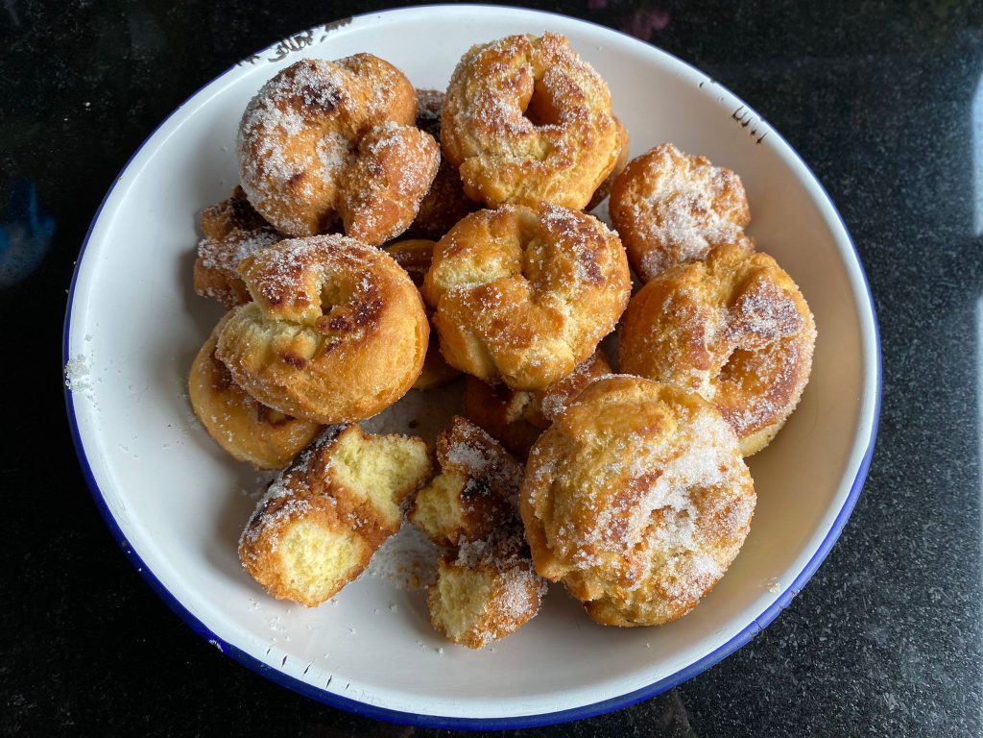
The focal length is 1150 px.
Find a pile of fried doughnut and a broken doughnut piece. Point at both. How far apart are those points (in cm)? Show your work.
Pile of fried doughnut: pixel (503, 308), depth ≈ 35.3 cm
Broken doughnut piece: pixel (331, 511), depth ≈ 36.9 cm
Offset across the image ≈ 8.5 cm
Depth offset = 36.9 − 35.3 = 1.6 cm
Total distance = √(offset across the image² + depth offset²) = √(8.5² + 1.6²) = 8.6 cm
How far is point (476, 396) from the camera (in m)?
0.390
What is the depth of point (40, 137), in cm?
45.8
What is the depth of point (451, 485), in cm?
36.9
